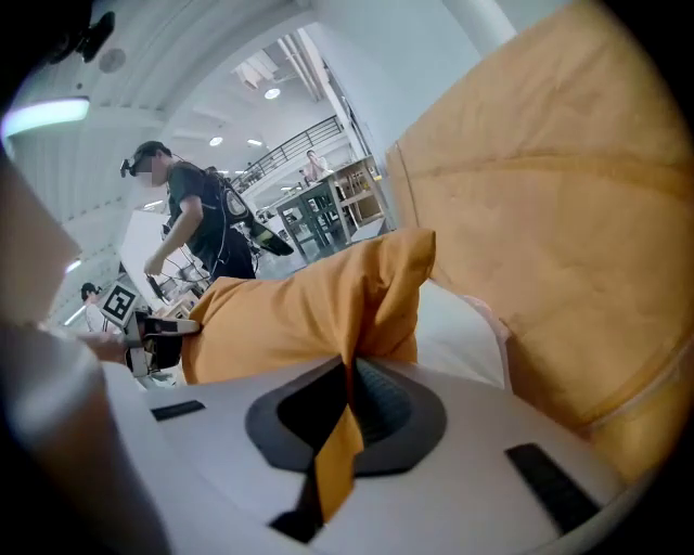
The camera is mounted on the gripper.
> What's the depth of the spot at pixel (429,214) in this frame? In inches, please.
33.0
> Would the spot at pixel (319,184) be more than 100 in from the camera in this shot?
no
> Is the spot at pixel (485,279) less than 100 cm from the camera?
yes
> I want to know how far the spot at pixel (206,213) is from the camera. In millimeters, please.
679
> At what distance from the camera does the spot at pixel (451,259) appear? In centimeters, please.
76.4
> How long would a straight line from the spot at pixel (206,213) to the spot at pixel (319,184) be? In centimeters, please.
140.6
